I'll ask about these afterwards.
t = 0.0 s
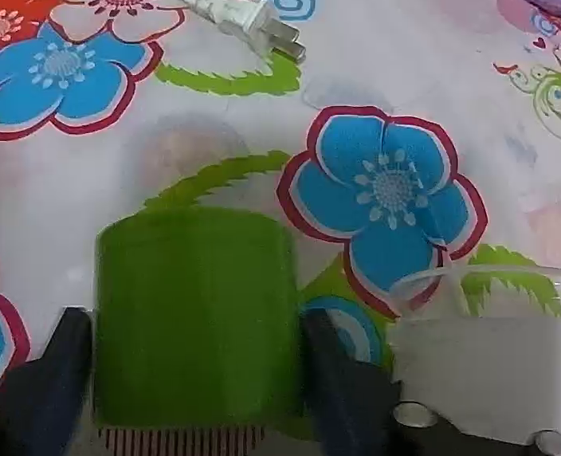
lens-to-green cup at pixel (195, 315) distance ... 9.9 centimetres
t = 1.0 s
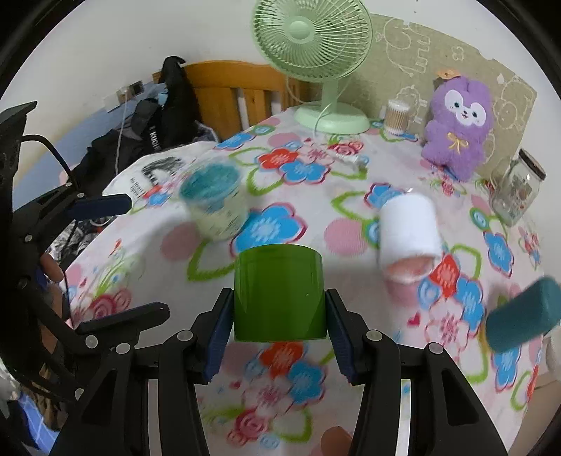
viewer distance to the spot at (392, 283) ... 20.0 centimetres
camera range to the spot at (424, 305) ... 18.2 centimetres
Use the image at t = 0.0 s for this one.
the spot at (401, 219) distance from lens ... 17.0 centimetres
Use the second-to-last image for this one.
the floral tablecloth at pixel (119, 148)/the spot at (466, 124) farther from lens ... the spot at (466, 124)
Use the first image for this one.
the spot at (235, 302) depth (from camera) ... 10.1 centimetres
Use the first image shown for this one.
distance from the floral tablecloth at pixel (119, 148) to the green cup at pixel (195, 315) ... 9.0 centimetres
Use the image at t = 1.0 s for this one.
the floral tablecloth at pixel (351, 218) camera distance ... 25.4 centimetres
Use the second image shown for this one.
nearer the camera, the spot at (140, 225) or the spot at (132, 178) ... the spot at (140, 225)
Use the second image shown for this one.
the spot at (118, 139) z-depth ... 72.7 centimetres
